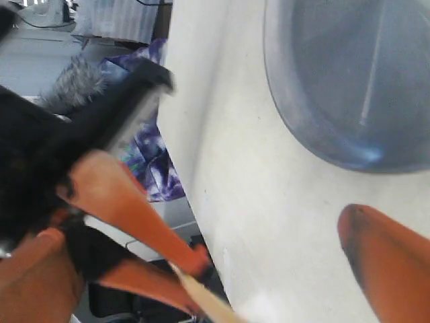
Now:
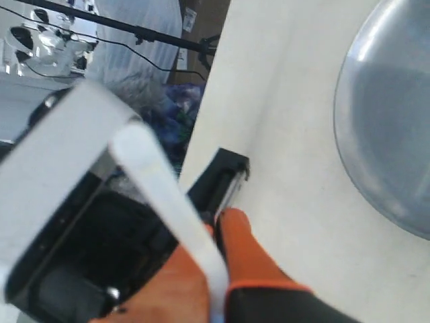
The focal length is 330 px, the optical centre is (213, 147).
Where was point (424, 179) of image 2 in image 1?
[338, 95]
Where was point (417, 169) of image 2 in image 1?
[332, 84]
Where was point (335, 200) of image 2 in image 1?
[268, 128]
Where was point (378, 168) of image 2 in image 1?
[299, 88]
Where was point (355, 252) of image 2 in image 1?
[284, 182]
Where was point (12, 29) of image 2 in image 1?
out of view
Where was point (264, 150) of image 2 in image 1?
[215, 81]
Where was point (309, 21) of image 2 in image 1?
out of view
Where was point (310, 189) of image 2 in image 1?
[249, 119]
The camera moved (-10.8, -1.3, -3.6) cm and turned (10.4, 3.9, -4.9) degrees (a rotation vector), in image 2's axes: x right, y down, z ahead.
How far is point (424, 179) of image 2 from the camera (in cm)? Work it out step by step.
In image 1: (338, 95)
Lens distortion: small
Without the rotation = (338, 95) rotated by (-10.4, -3.9, 4.9) degrees = (313, 165)
Shift in x = 313 - 424 = -111 px
Pixels from centre = 313 - 213 = 100 px
Depth = (focal length * move right - pixels from centre * move ahead) / shift = (330 * (-10.8) - 100 * (-3.6)) / (-111) = (-3564 - (-360)) / (-111) = -3204 / (-111) = 28.9 cm
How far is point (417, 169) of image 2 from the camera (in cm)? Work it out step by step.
In image 1: (332, 84)
Lens distortion: small
Without the rotation = (332, 84) rotated by (-10.4, -3.9, 4.9) degrees = (308, 154)
Shift in x = 308 - 417 = -109 px
Pixels from centre = 308 - 213 = 95 px
Depth = (focal length * move right - pixels from centre * move ahead) / shift = (330 * (-10.8) - 95 * (-3.6)) / (-109) = (-3564 - (-342)) / (-109) = -3222 / (-109) = 29.6 cm
